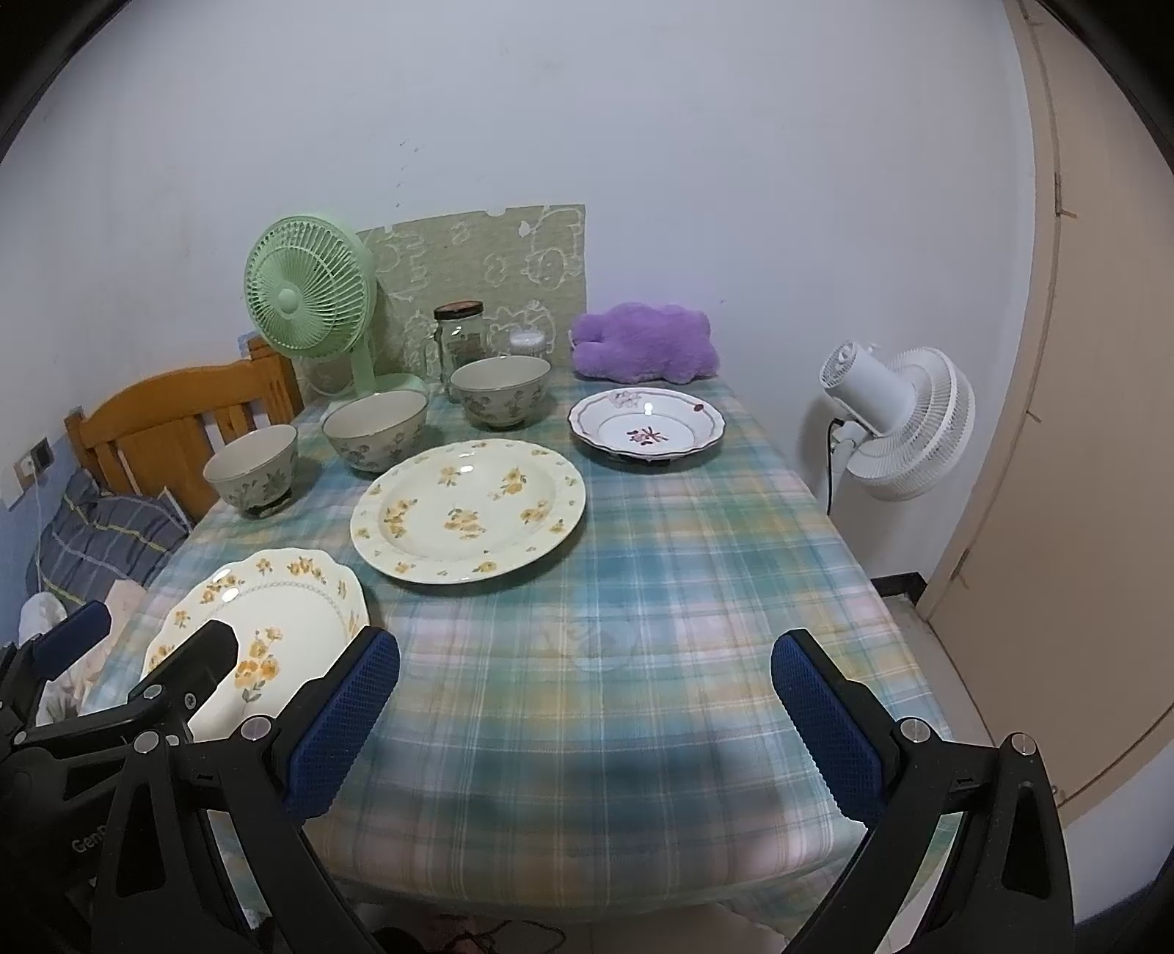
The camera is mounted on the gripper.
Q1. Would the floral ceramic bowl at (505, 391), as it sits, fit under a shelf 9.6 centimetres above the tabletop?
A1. Yes

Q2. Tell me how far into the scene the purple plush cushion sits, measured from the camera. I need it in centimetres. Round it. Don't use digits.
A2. Sixty-four centimetres

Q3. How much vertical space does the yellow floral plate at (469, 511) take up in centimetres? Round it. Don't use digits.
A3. Three centimetres

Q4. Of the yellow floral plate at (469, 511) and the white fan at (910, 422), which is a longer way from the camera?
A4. The white fan

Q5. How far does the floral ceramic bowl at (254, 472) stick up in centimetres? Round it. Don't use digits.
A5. Seven centimetres

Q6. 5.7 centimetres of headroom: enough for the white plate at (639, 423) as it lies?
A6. Yes

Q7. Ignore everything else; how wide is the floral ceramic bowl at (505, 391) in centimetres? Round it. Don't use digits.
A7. Ten centimetres

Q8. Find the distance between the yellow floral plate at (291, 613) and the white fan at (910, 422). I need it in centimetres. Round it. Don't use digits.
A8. Eighty-three centimetres

